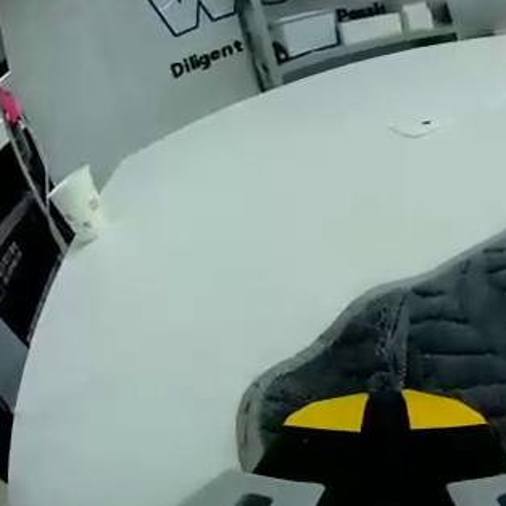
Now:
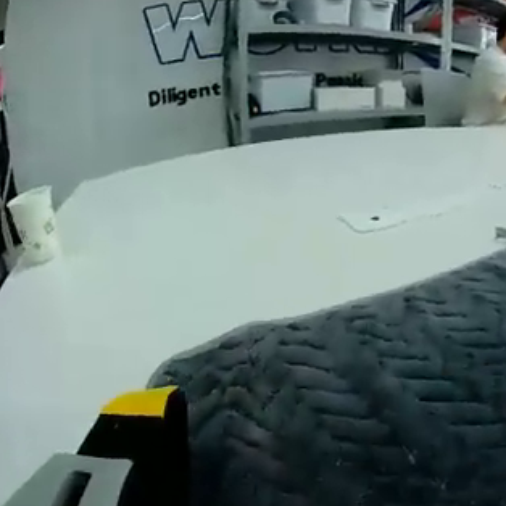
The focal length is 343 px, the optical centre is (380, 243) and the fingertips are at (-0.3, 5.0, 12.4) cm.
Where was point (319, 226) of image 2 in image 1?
[369, 137]
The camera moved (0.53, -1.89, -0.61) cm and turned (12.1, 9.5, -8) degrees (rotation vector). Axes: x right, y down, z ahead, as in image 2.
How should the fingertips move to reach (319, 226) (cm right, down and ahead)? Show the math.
Same point in image 1: (369, 137)
Lens distortion: too large to triangulate
Estimated depth ≈ 37.3 cm
Right of the camera = (x - centre x) * depth / focal length = (319 - 380) * 37.3 / 343 = -6.6 cm
Down from the camera = (y - centre y) * depth / focal length = (226 - 243) * 37.3 / 343 = -1.8 cm
From the fingertips = (right, down, depth) - fingertips = (-6.6, -1.8, 37.3) - (-0.3, 5.0, 12.4) = (-6.3, -6.8, 24.9) cm
Between the fingers? no
